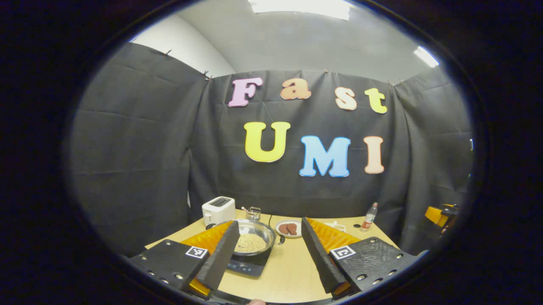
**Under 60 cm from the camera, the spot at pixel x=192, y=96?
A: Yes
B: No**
B

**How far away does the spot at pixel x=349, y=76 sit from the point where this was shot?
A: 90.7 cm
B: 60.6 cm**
A

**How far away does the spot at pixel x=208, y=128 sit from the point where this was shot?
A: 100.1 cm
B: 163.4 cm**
A

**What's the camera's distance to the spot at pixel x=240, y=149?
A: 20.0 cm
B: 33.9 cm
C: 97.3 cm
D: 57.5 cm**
C

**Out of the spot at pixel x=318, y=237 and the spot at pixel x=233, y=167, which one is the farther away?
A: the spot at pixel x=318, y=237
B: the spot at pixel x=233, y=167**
B

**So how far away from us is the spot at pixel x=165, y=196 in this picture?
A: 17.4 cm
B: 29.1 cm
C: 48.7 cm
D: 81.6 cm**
D

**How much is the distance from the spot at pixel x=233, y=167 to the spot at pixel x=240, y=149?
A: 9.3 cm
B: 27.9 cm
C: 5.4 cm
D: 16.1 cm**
D

